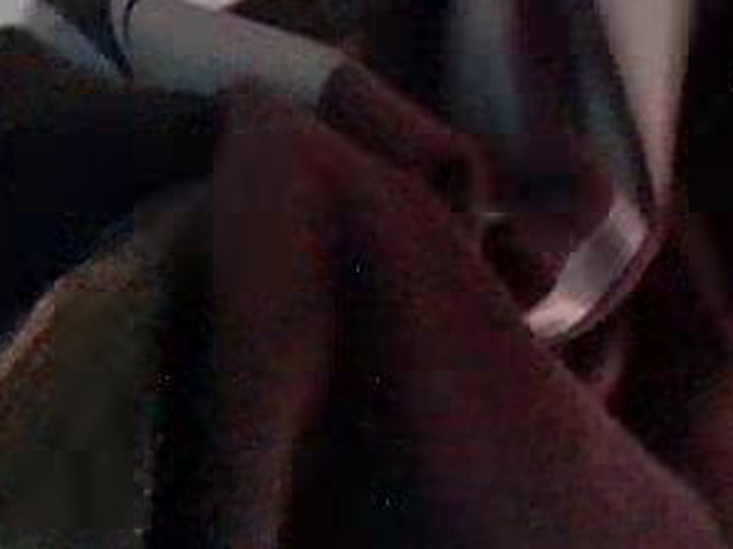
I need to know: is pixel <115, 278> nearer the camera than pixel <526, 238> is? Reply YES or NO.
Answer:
YES.
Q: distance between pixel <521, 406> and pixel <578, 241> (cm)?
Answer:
3.2 centimeters.
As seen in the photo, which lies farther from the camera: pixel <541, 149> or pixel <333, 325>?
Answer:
Pixel <541, 149>.
